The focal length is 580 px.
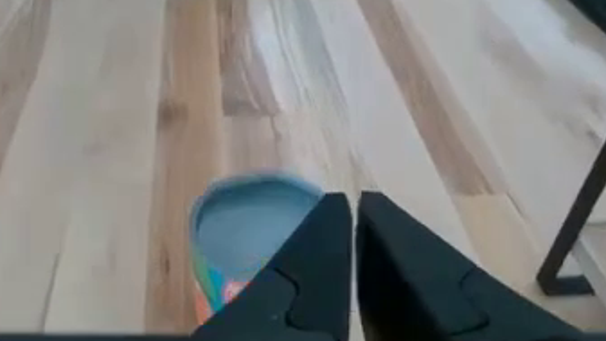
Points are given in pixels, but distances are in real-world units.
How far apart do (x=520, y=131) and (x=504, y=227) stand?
0.097 m

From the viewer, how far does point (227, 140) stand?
0.371 meters

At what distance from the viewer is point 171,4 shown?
50.0 cm

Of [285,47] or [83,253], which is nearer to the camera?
[83,253]

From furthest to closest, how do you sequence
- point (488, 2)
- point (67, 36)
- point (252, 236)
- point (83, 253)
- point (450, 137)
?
point (488, 2), point (67, 36), point (450, 137), point (83, 253), point (252, 236)

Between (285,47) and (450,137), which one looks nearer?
(450,137)

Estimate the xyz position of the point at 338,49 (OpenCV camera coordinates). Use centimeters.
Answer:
(2.9, -9.8, 46.5)

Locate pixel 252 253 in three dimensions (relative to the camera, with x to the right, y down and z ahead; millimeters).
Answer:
(-21, 34, 244)

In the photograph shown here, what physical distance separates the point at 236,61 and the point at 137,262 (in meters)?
0.196

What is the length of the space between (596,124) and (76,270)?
35.6 centimetres

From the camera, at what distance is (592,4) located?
539 mm

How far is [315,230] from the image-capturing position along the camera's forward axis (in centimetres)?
8.8

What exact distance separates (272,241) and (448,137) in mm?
188

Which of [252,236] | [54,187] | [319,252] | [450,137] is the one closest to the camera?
[319,252]

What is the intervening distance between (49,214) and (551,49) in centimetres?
41.1

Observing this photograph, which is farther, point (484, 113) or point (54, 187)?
point (484, 113)

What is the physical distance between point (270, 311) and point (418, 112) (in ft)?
1.183

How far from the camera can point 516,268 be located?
12.26 inches

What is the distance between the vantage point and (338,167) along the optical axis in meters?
0.361

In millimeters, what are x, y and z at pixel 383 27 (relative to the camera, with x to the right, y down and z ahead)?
(70, -123, 497)

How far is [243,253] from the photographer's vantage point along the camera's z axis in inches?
9.60

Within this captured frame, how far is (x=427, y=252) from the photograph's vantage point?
3.15 inches

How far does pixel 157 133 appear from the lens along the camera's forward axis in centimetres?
36.9
